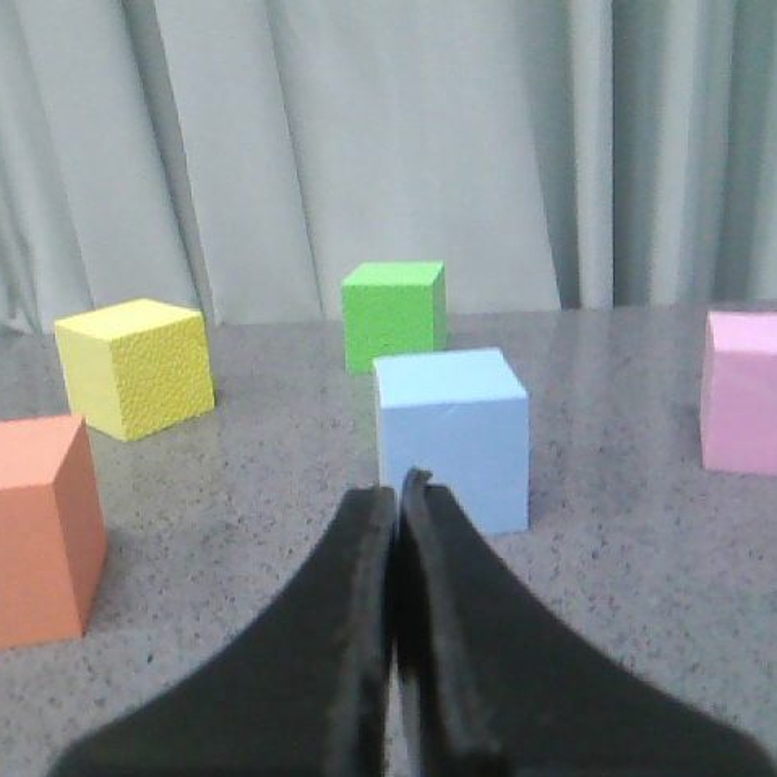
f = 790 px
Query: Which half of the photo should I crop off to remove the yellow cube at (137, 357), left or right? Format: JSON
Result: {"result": "left"}
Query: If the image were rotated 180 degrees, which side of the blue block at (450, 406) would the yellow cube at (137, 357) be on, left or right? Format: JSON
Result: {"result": "right"}
